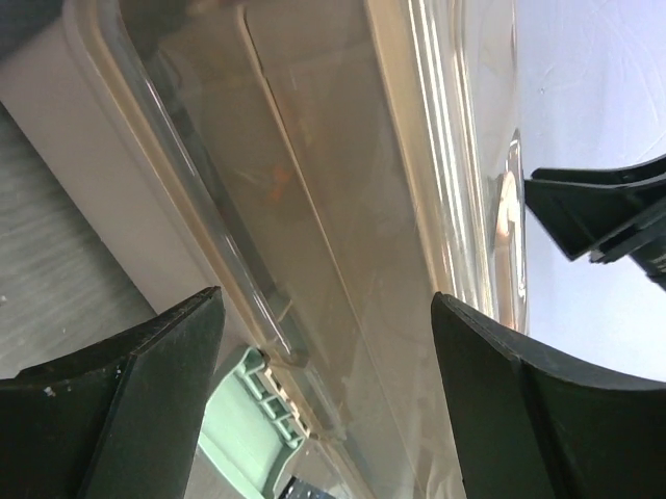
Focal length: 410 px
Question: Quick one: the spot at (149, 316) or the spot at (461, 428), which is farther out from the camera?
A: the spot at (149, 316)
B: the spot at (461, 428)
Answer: A

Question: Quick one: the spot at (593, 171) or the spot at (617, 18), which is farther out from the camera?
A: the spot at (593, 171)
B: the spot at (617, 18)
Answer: B

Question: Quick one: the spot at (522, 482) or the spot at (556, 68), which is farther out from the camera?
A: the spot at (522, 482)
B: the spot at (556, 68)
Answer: B

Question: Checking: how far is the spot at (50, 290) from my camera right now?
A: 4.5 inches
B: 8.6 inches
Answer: B

